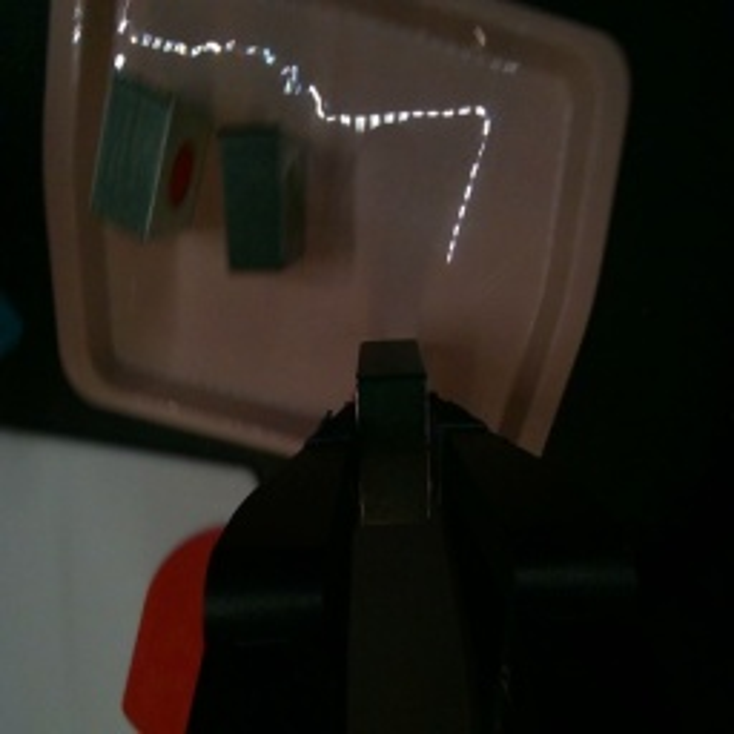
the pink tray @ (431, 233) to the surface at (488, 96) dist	4.5 cm
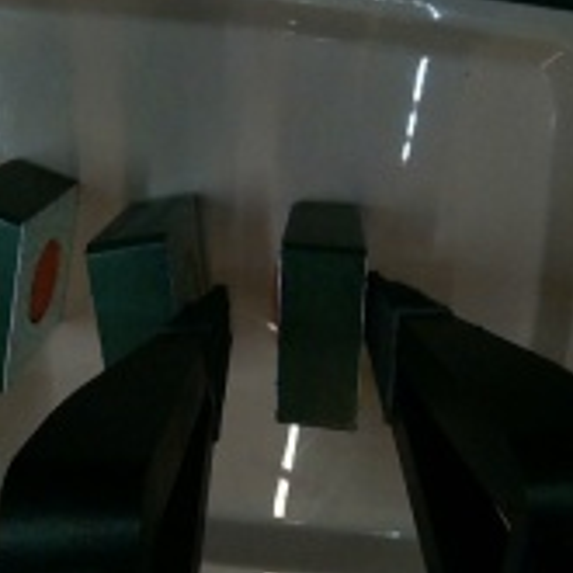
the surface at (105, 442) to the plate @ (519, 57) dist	13.7 cm
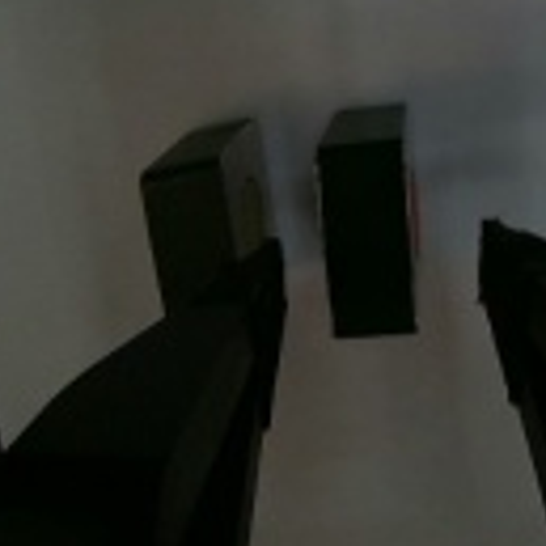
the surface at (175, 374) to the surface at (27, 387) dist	13.6 cm
